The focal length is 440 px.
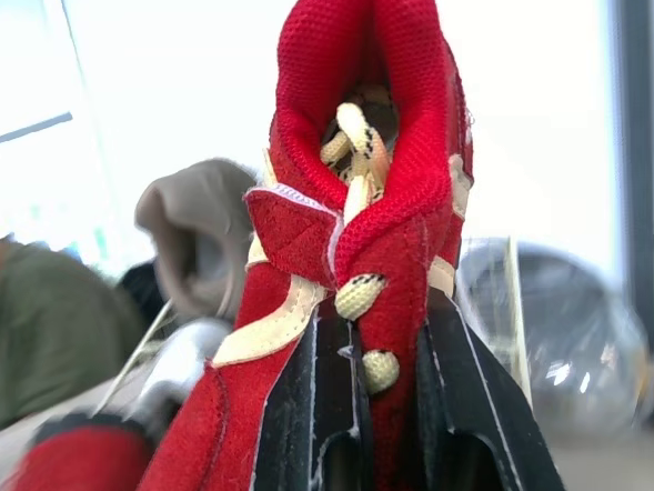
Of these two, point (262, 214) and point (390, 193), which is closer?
point (390, 193)

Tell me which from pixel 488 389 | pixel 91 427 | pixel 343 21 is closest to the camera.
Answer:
pixel 488 389

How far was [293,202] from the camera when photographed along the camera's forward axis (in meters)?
0.093

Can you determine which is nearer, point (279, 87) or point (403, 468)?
point (403, 468)

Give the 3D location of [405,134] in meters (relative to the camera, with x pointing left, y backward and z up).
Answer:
(-0.016, -0.088, 0.022)

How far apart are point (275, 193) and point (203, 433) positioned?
5.6 centimetres

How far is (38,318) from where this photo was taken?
2.907 ft

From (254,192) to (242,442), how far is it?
57mm

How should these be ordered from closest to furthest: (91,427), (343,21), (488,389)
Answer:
(488,389)
(343,21)
(91,427)

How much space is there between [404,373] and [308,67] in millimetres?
61

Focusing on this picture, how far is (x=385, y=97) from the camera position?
9.6cm

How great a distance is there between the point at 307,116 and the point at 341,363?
0.185 ft

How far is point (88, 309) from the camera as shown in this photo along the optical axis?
36.23 inches

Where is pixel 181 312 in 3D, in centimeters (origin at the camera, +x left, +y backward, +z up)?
(9.6, -28.6, -4.4)

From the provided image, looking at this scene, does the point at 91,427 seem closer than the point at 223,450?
No

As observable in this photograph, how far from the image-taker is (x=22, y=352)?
86.7cm

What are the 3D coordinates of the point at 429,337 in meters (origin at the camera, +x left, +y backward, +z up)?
(-0.016, -0.067, -0.014)

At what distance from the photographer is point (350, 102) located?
0.318 feet

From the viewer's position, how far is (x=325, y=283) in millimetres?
89

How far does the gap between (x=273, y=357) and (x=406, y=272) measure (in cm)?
4.4

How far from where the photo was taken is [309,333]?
2.69 inches

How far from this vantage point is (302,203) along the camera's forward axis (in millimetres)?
91
